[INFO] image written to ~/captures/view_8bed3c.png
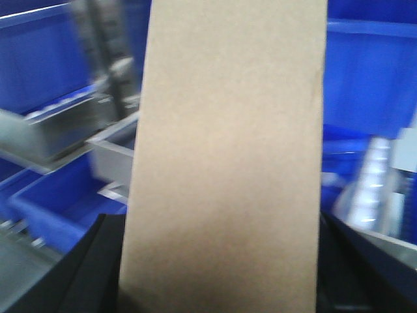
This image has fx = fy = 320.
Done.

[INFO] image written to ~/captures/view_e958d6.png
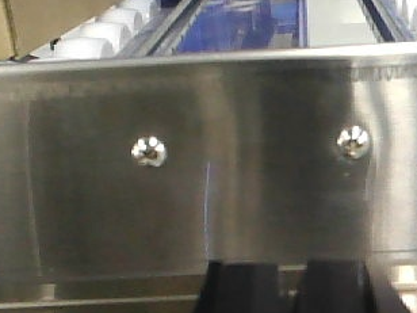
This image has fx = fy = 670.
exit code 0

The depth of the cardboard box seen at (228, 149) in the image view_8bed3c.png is 0.08 metres.
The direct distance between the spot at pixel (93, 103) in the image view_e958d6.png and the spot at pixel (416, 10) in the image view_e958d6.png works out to 0.25 metres.
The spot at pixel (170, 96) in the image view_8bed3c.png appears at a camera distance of 0.08 metres.
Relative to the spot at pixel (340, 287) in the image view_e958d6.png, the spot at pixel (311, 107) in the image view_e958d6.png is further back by 0.09 metres.
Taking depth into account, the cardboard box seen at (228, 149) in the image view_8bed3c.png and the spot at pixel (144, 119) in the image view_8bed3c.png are 0.02 metres apart.
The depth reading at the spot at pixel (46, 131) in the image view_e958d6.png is 0.20 metres.
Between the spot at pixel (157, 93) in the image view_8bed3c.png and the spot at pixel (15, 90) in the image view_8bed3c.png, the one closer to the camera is the spot at pixel (157, 93) in the image view_8bed3c.png.
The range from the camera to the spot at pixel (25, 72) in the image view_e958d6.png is 0.19 metres.
